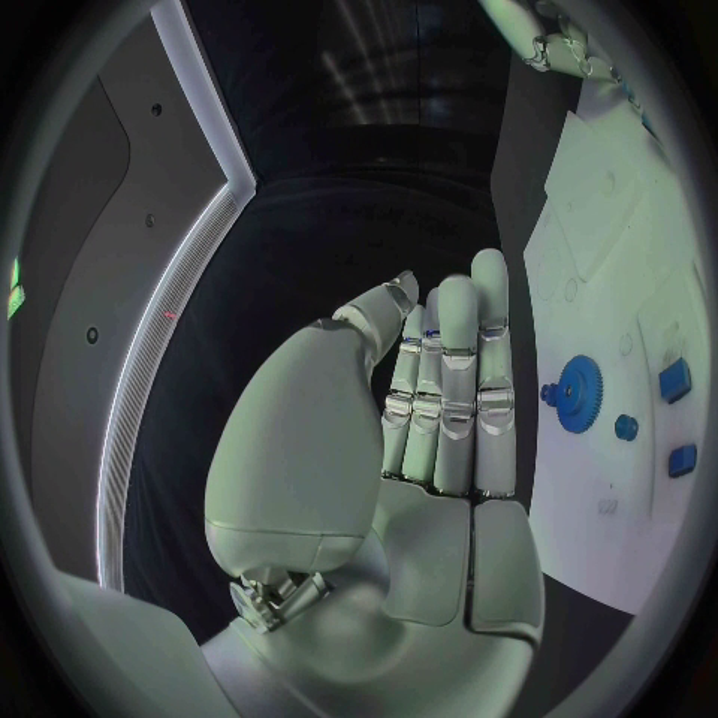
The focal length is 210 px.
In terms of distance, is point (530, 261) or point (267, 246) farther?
point (267, 246)

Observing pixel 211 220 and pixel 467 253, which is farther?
pixel 211 220

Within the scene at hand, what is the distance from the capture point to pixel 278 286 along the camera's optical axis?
33.51 inches

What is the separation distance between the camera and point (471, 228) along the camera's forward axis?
2.392 ft

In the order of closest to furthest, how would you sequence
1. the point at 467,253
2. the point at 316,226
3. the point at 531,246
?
the point at 531,246, the point at 467,253, the point at 316,226

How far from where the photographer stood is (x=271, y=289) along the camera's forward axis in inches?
33.72

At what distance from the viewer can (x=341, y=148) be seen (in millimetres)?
908

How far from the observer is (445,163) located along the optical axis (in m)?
0.808

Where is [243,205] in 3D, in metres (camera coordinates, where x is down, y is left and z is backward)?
(-0.925, 0.890, -1.203)

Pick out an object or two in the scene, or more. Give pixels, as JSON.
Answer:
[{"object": "gear", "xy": [581, 386]}]

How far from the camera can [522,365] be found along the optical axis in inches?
11.44

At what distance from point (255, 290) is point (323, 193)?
567 mm

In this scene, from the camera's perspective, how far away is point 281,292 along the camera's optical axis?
2.741 feet

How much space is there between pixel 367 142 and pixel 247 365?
3.542ft

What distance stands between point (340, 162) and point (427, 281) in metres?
0.829

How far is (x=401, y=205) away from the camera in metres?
0.832

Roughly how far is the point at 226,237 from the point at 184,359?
2.338ft

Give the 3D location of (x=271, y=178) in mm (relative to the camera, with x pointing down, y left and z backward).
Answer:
(-1032, 644, -1144)
